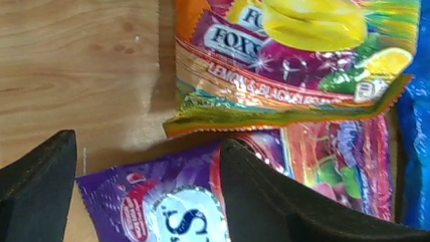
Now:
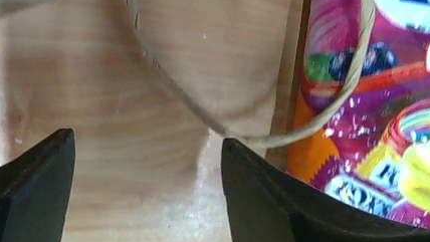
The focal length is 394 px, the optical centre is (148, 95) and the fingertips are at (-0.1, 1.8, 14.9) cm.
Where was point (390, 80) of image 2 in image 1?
out of view
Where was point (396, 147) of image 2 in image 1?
out of view
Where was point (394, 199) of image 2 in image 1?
[261, 38]
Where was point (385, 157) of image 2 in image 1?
[247, 3]
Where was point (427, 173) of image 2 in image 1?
[284, 13]
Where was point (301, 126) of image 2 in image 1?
out of view
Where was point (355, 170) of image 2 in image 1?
[225, 17]
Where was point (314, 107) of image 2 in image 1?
out of view
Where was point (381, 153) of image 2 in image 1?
[243, 0]
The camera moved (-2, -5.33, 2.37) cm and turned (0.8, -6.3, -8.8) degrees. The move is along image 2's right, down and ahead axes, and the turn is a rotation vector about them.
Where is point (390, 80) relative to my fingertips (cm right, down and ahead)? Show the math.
Same point in image 1: out of view, so can't triangulate
Depth by eye ≈ 14.5 cm
Right of the camera = (x - centre x) × depth / focal length = (390 - 148) × 14.5 / 394 = 8.9 cm
Down from the camera = (y - centre y) × depth / focal length = (80 - 95) × 14.5 / 394 = -0.6 cm
Offset = (right, down, depth) - fingertips = (8.9, -0.6, 14.5) - (-0.1, 1.8, 14.9) = (9.0, -2.4, -0.4) cm
Between the fingers? no
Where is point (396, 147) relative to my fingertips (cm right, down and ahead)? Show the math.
Same point in image 1: out of view, so can't triangulate
Depth by eye ≈ 14.5 cm
Right of the camera = (x - centre x) × depth / focal length = (396 - 148) × 14.5 / 394 = 9.1 cm
Down from the camera = (y - centre y) × depth / focal length = (147 - 95) × 14.5 / 394 = 1.9 cm
Offset = (right, down, depth) - fingertips = (9.1, 1.9, 14.5) - (-0.1, 1.8, 14.9) = (9.2, 0.1, -0.4) cm
Between the fingers? no
